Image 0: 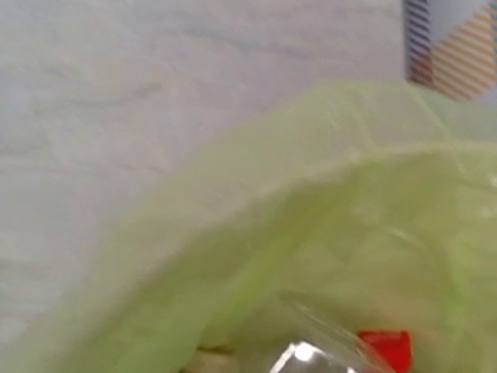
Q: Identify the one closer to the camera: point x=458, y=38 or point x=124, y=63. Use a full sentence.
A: In this photo, of point x=458, y=38 and point x=124, y=63, the one closer to the camera is point x=124, y=63.
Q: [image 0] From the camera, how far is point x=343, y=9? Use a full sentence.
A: In camera coordinates, point x=343, y=9 has a depth of 21.9 inches.
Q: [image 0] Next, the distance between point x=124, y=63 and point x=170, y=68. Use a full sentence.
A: The actual distance between point x=124, y=63 and point x=170, y=68 is close to 1.4 inches.
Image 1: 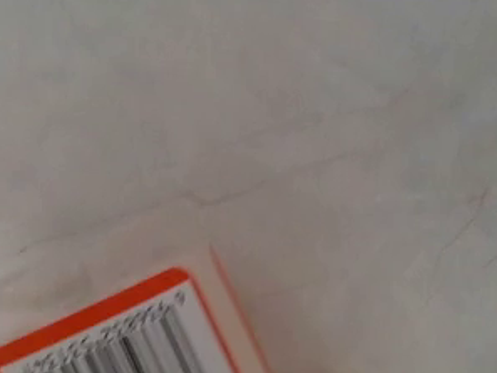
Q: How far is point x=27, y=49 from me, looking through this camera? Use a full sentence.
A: Point x=27, y=49 sits 7.2 inches from the camera.
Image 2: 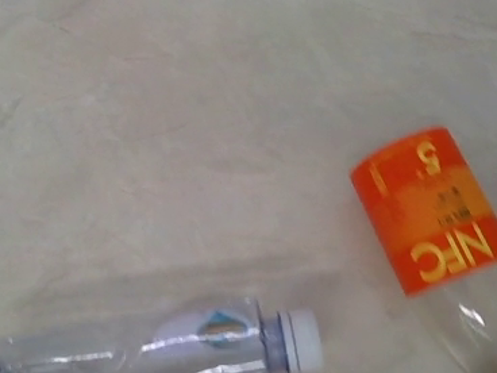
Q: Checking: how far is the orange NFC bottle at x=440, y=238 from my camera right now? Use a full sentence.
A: From where the picture was taken, the orange NFC bottle at x=440, y=238 is about 10.6 inches away.
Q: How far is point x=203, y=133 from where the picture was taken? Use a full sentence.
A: The picture puts point x=203, y=133 at a depth of 14.4 inches.
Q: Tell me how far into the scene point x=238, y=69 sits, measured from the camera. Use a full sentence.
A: The camera sees point x=238, y=69 at a depth of 15.2 inches.
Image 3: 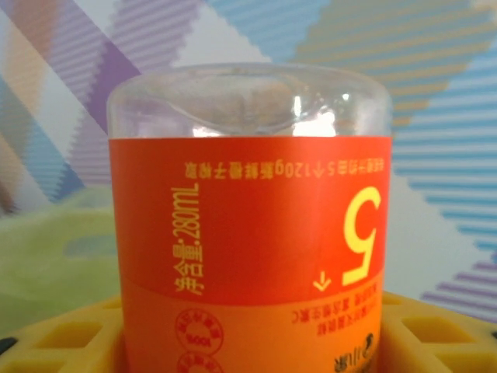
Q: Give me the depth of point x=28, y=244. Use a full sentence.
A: Along the camera's viewing axis, point x=28, y=244 is 7.3 inches out.
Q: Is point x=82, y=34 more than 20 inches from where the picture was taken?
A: Nope.
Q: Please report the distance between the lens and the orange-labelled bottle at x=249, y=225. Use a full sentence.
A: The orange-labelled bottle at x=249, y=225 appears at a camera distance of 1.9 inches.
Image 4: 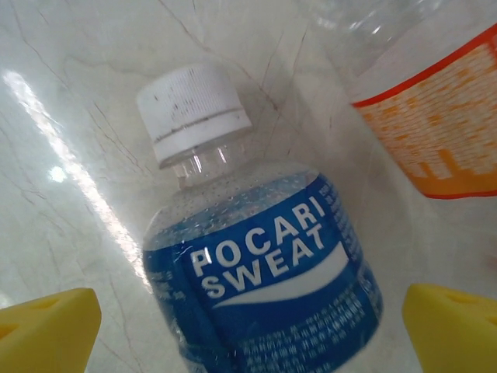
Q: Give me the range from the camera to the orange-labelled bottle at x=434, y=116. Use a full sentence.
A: From where the picture was taken, the orange-labelled bottle at x=434, y=116 is about 3.1 inches away.
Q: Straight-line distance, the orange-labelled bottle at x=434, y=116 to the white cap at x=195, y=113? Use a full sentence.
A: The 3D distance between the orange-labelled bottle at x=434, y=116 and the white cap at x=195, y=113 comes to 2.4 inches.
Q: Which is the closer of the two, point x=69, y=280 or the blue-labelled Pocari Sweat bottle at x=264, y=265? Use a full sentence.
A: Of point x=69, y=280 and the blue-labelled Pocari Sweat bottle at x=264, y=265, the shallower in depth is the blue-labelled Pocari Sweat bottle at x=264, y=265.
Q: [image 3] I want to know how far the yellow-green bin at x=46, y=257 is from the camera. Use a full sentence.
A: The distance from the camera to the yellow-green bin at x=46, y=257 is 7.7 inches.
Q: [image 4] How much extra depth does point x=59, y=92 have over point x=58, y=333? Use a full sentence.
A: Point x=59, y=92 is more remote from the camera than point x=58, y=333 by 2.0 inches.
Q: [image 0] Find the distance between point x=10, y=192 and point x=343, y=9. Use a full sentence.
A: The real-world distance between point x=10, y=192 and point x=343, y=9 is approximately 13.6 inches.
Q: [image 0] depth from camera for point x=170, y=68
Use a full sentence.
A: The depth of point x=170, y=68 is 18.4 inches.
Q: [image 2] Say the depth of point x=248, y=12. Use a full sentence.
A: Along the camera's viewing axis, point x=248, y=12 is 16.0 inches out.
